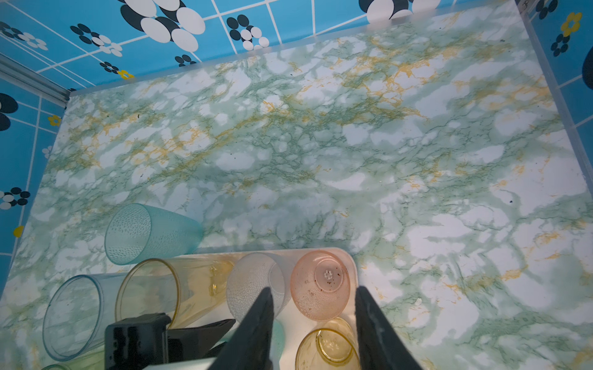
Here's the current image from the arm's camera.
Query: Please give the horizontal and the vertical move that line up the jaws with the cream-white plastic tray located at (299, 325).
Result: Left: 18 mm / down: 239 mm
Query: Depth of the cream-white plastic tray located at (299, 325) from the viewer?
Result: 314 mm
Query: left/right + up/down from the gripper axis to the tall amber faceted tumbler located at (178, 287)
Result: Left: 143 mm / down: 109 mm
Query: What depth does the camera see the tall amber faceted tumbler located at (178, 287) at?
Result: 221 mm
